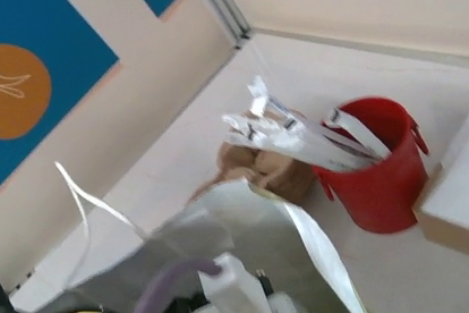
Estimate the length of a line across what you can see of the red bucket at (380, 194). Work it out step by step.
True span ≈ 12.7 cm
Edge pixels: (354, 220), (403, 107)
Span in the image = √((403 - 354)² + (220 - 107)²) = 123 px
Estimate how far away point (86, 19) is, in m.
0.78
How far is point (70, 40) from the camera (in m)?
0.78
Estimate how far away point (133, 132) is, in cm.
91.1
